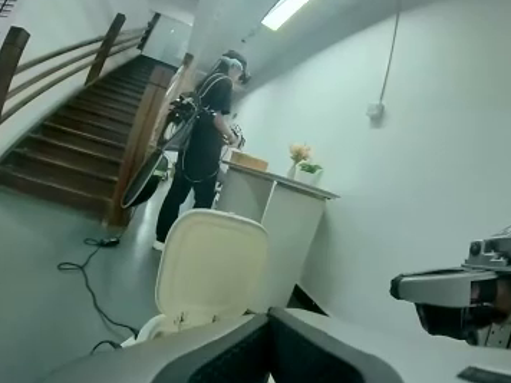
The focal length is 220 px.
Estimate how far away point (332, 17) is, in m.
2.066
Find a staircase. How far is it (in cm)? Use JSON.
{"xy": [76, 129], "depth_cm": 213.4}
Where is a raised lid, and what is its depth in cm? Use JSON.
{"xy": [208, 263], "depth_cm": 40.1}
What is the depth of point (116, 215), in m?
1.615
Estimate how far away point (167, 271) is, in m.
0.376
